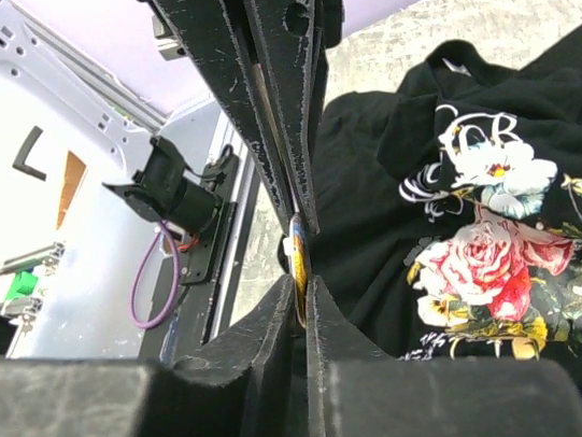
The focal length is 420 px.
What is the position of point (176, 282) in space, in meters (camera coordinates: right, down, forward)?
(-0.148, 0.084, 0.557)

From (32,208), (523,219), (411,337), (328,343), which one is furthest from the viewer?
(32,208)

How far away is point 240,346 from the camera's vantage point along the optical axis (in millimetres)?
85

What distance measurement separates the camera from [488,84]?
38.9cm

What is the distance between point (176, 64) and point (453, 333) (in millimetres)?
667

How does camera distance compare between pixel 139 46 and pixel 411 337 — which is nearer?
pixel 411 337

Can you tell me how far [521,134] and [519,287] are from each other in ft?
0.369

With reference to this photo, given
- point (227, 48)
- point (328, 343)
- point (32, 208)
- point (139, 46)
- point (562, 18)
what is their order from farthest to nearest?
point (32, 208), point (139, 46), point (562, 18), point (227, 48), point (328, 343)

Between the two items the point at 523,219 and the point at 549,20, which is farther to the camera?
the point at 549,20

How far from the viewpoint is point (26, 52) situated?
1.241 feet

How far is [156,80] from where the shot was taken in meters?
0.798

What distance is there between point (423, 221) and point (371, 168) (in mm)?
84

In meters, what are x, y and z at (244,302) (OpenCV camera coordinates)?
(-0.053, 0.098, 0.490)

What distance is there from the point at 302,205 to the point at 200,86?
2.329 feet

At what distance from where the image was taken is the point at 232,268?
1.753 feet

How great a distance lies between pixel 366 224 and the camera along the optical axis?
39.0 cm

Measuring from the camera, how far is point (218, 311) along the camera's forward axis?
0.517 metres

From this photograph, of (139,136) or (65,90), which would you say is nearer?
(65,90)

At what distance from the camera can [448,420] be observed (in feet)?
0.097

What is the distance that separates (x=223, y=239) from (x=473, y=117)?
1.199ft

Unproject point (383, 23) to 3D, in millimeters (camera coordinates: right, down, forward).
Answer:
(124, -262, 566)

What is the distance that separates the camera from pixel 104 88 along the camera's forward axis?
30.25 inches
